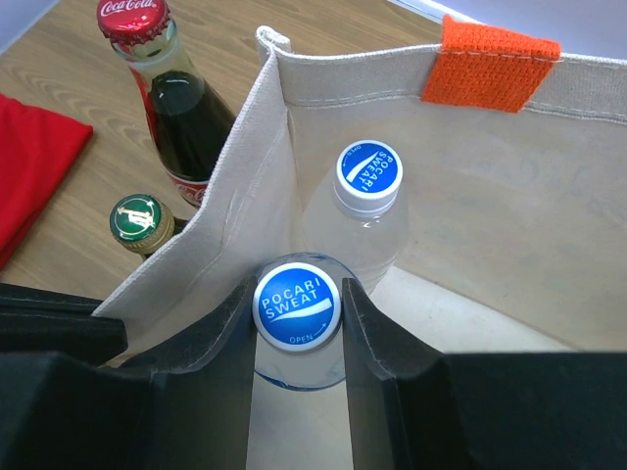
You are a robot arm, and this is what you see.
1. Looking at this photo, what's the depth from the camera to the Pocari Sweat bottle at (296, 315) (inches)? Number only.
4.8
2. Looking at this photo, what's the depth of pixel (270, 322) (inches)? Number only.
4.8
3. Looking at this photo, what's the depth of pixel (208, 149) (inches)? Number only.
8.6
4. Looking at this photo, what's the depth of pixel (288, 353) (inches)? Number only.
4.8
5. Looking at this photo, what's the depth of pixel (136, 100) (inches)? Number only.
16.7
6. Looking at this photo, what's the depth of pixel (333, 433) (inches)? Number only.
12.7
